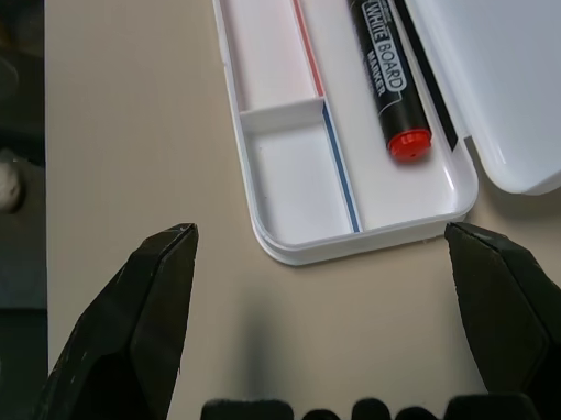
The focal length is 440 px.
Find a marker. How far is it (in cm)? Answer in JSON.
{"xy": [400, 112], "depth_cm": 17.3}
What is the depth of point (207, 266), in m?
0.17
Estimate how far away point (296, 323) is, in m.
0.16
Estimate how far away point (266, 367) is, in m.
0.15
